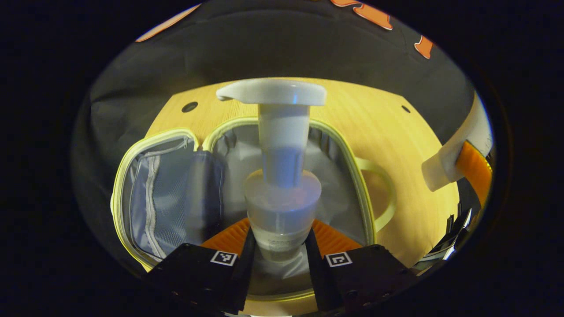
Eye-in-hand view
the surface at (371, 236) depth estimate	0.13 m
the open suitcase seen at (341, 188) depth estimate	0.21 m
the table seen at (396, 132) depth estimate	0.35 m
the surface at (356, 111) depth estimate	0.37 m
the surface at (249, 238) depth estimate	0.10 m
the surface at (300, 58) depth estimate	0.32 m
